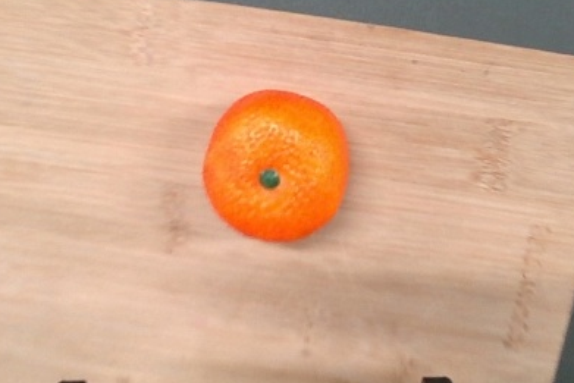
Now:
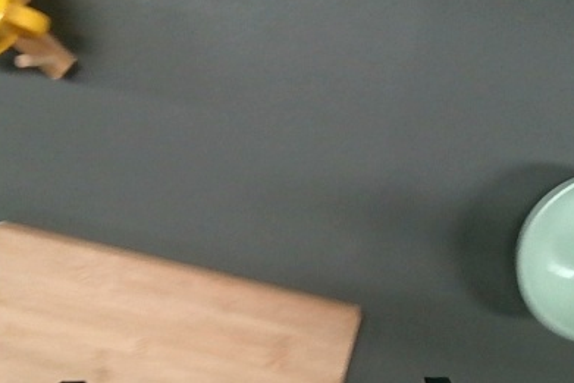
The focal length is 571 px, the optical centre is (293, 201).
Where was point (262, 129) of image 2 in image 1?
out of view
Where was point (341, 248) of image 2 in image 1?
out of view
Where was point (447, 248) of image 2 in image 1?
out of view
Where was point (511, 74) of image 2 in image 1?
out of view
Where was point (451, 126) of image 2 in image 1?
out of view
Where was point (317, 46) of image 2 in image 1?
out of view
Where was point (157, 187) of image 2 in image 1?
out of view
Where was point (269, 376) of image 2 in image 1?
[473, 202]
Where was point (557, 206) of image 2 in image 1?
out of view
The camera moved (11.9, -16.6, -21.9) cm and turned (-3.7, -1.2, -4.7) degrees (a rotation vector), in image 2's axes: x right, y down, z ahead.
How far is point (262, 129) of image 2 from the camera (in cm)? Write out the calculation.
In image 1: out of view, so can't triangulate
Depth ~ 46.8 cm
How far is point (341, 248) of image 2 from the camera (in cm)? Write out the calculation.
In image 1: out of view, so can't triangulate
Depth ~ 48.7 cm
